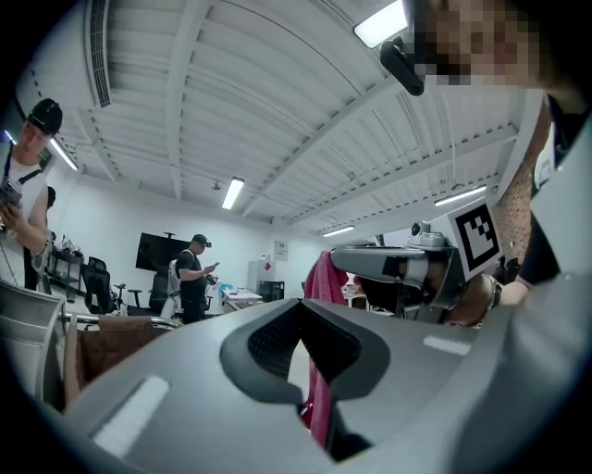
Query: Estimate the camera's range to the spot at (338, 101). Report lengths in mm. Leave out the unit.
Result: 1324
Query: How far does the camera sit from the spot at (251, 312), in mm? Leave out the unit.
Result: 79
Query: What is the depth value of the spot at (280, 323), in mm? Leave out the unit.
Result: 79
